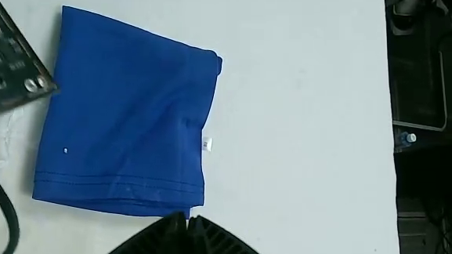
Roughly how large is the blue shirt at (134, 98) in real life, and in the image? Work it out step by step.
True size ≈ 16.5 cm
Edges: (114, 213), (146, 31)
Size in the image = √((146 − 114)² + (213 − 31)²) = 185 px
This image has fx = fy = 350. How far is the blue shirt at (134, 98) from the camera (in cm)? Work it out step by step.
Distance from the camera = focal length × true size ÷ size in the image = 350 × 16.5 ÷ 185 = 31.2 cm
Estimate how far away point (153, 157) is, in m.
0.302
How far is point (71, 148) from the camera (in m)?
0.279
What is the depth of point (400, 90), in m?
1.505
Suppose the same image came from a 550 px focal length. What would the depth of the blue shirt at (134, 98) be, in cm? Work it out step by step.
Distance from the camera = focal length × true size ÷ size in the image = 550 × 16.5 ÷ 185 = 49.1 cm
